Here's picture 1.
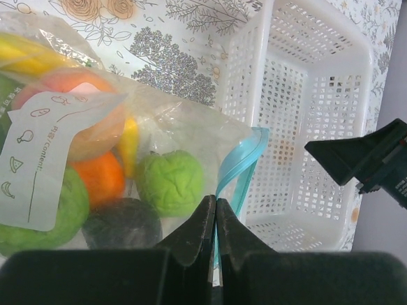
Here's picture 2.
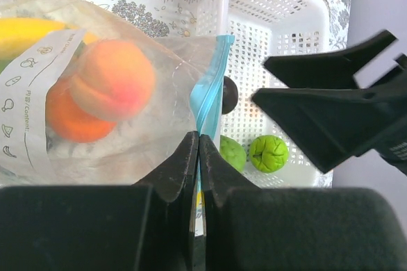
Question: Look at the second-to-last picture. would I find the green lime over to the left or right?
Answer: left

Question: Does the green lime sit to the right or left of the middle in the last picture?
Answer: right

